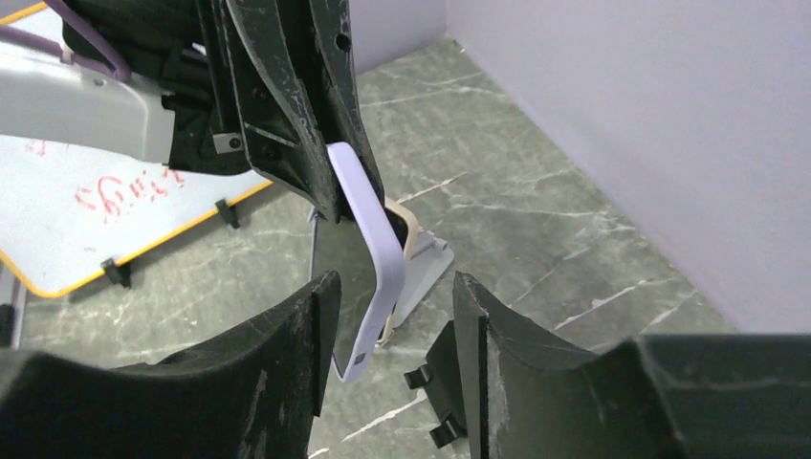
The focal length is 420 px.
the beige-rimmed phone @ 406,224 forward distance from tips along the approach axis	13.8 cm.
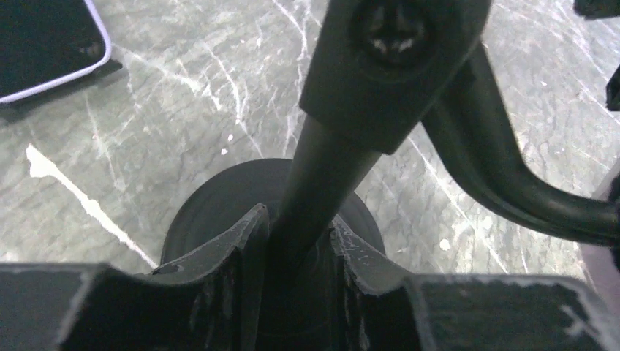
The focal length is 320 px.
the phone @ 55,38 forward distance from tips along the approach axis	6.5 cm.
